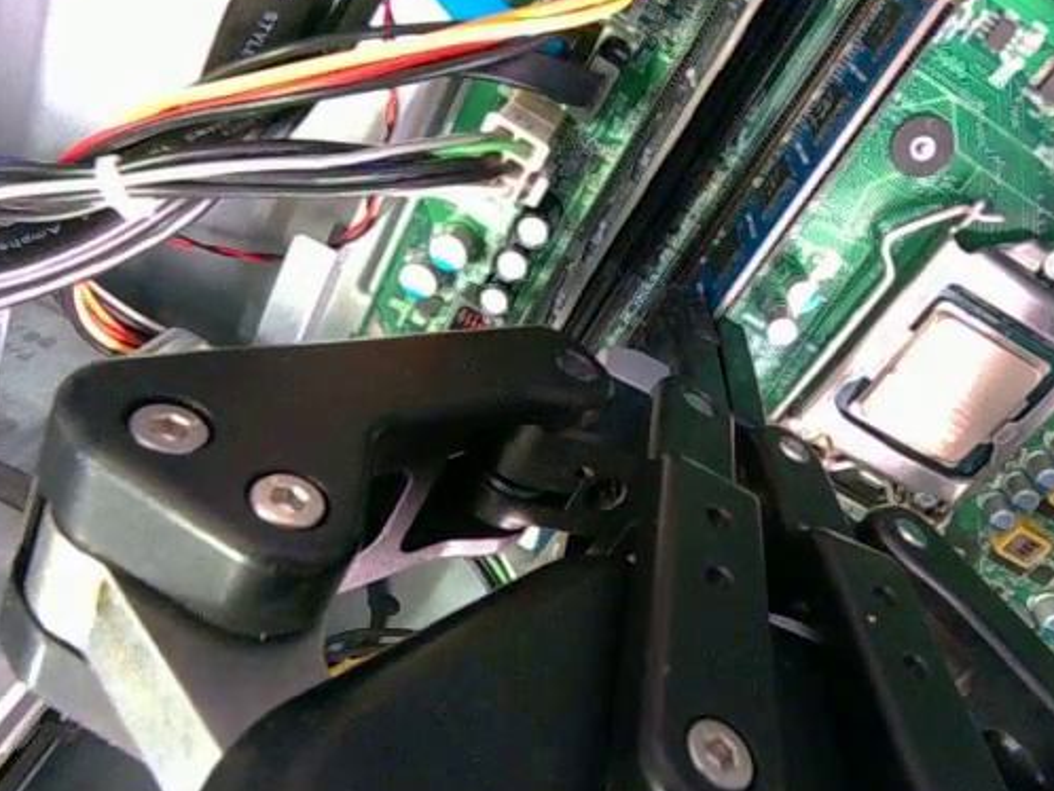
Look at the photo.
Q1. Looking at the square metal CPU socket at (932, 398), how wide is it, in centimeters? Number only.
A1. 5.5

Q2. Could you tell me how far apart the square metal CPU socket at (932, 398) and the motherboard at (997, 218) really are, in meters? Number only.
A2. 0.041

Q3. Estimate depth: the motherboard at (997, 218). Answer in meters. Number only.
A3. 0.164

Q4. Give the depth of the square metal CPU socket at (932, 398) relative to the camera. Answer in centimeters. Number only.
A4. 18.4

